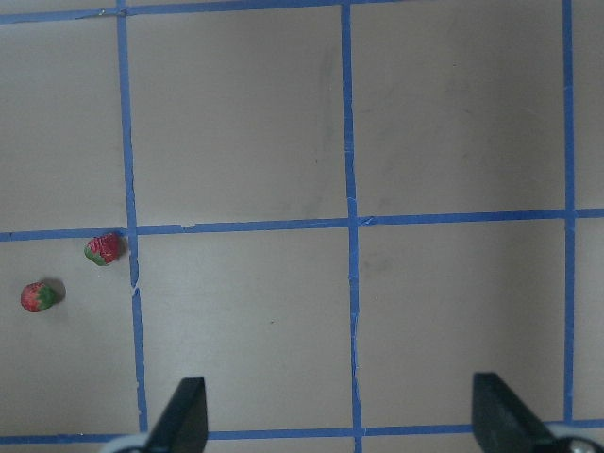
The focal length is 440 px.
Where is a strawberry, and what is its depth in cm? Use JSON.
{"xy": [39, 296], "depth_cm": 46.4}
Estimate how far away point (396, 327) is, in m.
0.49
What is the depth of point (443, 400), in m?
0.49
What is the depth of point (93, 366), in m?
0.49
